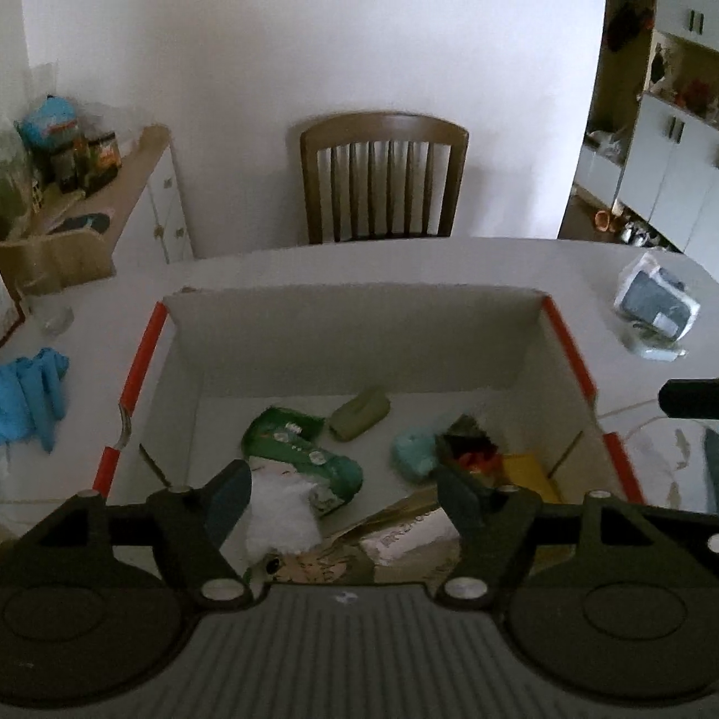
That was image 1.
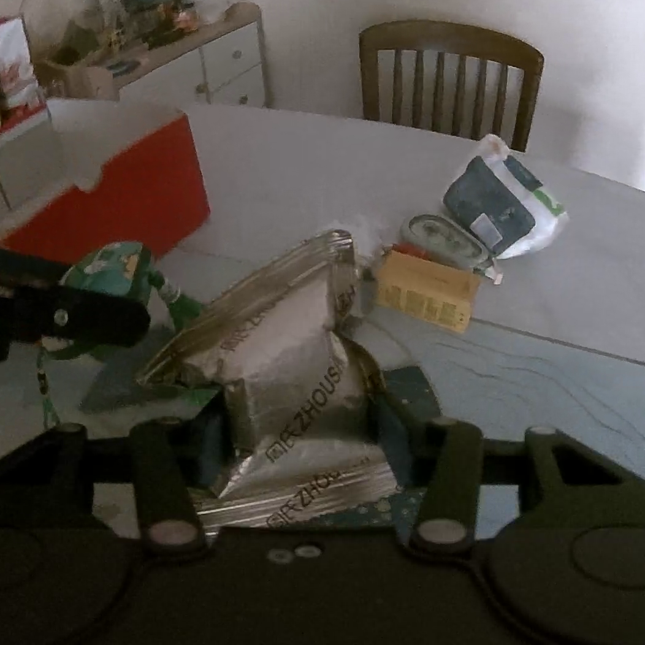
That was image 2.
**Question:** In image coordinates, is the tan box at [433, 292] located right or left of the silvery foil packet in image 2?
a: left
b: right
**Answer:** b

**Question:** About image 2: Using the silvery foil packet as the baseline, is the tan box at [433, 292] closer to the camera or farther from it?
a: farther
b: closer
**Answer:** a

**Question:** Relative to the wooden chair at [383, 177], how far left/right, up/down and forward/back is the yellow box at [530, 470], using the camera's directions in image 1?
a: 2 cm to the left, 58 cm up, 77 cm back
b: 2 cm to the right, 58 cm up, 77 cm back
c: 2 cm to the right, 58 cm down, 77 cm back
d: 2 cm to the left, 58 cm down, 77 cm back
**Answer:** c

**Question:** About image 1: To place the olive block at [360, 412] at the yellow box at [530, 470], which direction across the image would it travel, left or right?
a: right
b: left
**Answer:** a

